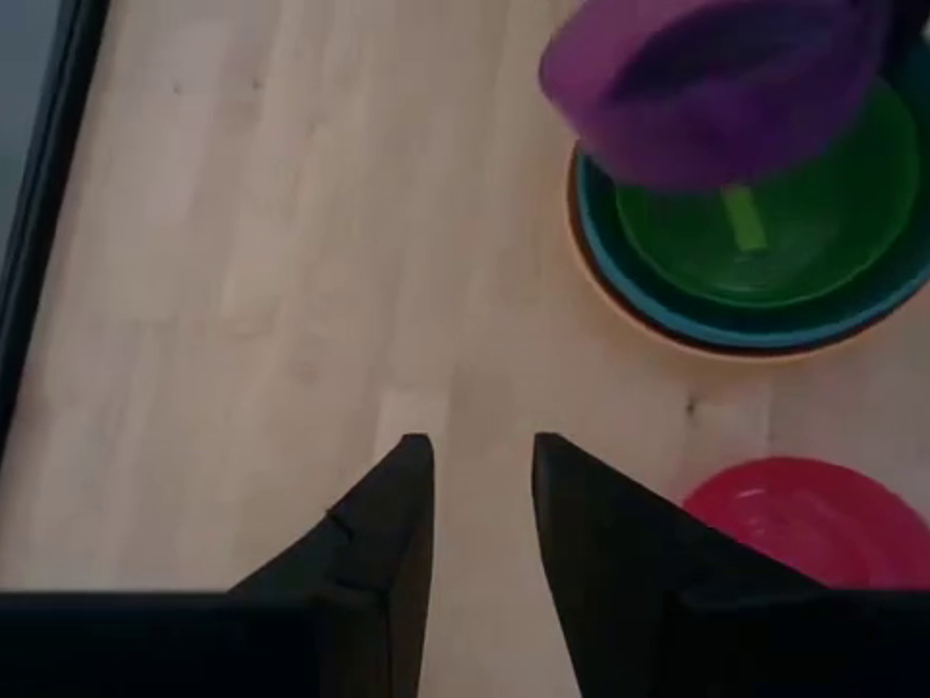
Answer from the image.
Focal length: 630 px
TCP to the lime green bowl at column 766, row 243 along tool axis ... 19.7 cm.
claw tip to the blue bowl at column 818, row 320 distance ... 20.5 cm.
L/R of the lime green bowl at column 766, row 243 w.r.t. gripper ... Right.
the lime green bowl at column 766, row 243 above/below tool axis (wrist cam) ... 0.5 cm up.
